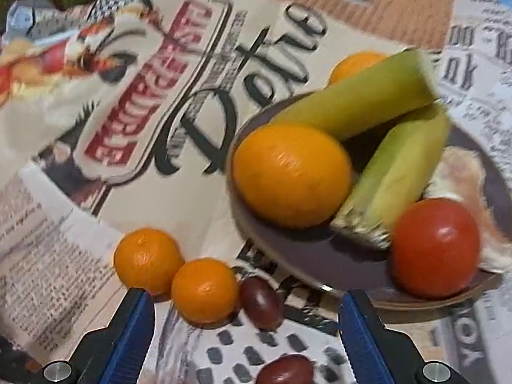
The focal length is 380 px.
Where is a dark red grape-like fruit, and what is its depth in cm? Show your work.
Location: (261, 301)
Endpoints: (239, 283), (280, 324)
Apparent size = sqrt((280 - 239)**2 + (324 - 283)**2) = 58 px
True size ~ 2.9 cm
Depth = focal length * true size / apparent size = 380 * 2.9 / 58 = 19.0 cm
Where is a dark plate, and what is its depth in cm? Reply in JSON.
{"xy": [317, 274], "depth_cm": 18.2}
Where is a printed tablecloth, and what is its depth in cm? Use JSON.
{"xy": [21, 215], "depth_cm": 22.2}
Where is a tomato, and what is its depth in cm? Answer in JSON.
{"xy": [436, 246], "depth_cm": 15.6}
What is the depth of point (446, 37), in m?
0.358
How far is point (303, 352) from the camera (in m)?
0.175
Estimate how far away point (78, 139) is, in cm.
26.6
